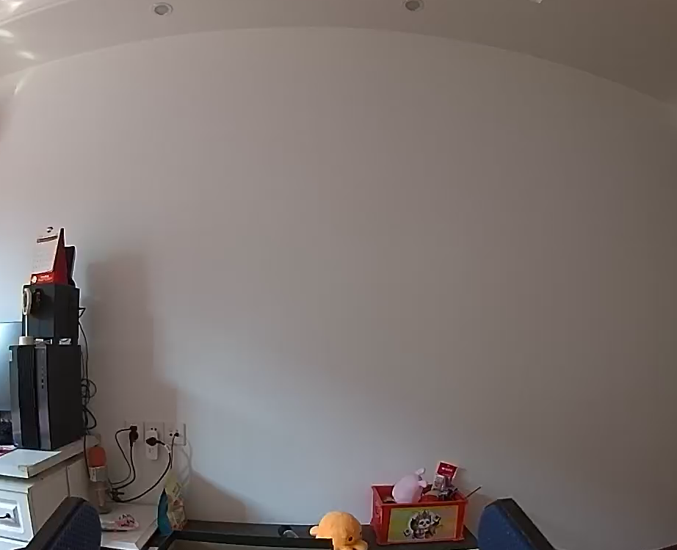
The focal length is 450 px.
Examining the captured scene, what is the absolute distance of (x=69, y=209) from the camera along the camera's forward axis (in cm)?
171.8

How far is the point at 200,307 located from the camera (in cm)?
168.5

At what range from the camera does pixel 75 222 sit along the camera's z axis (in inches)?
67.30

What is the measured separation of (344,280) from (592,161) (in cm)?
144.5

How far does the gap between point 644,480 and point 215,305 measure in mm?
2203

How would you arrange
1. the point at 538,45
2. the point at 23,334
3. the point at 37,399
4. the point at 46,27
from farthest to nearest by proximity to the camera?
1. the point at 538,45
2. the point at 46,27
3. the point at 23,334
4. the point at 37,399

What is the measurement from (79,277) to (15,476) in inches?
35.37

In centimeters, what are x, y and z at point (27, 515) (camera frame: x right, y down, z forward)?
(-92.8, 67.7, 96.9)

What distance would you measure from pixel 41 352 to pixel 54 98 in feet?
4.474

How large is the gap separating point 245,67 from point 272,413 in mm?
1532

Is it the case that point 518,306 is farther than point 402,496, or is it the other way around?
point 518,306

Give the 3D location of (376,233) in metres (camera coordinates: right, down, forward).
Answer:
(0.151, -0.170, 1.810)

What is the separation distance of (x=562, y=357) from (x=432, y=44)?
1.578m

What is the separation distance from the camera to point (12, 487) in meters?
0.977

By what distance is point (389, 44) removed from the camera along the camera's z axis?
200.0 centimetres

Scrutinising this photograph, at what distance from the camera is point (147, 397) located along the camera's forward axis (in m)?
1.596

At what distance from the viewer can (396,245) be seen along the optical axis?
180.7cm

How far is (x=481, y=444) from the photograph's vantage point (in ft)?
5.522

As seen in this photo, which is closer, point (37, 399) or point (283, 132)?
point (37, 399)

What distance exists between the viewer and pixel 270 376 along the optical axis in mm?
1659

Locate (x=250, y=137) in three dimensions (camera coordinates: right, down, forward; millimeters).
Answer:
(-356, -594, 1843)

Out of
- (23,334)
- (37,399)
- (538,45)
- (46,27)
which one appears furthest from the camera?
(538,45)

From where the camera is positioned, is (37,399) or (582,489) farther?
(582,489)
